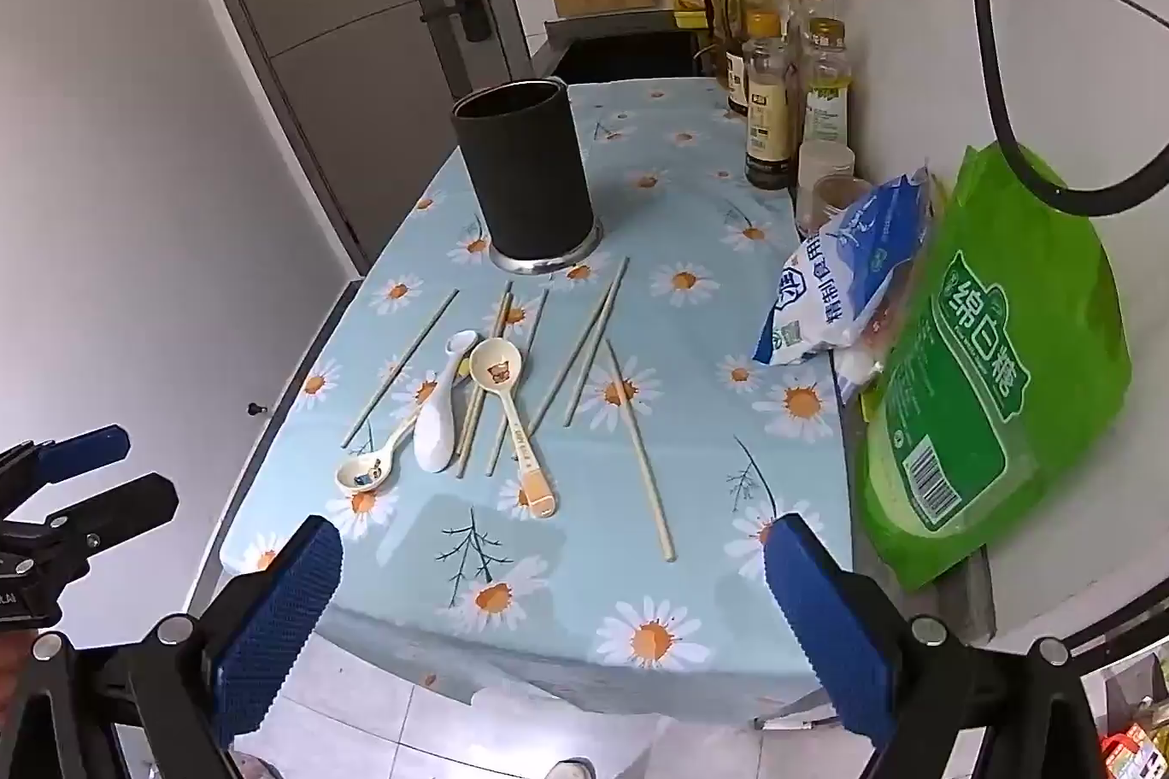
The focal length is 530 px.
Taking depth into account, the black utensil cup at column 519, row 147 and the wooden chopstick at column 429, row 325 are 18.6 centimeters apart.
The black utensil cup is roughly 10.3 centimeters across.
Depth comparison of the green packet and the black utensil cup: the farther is the black utensil cup.
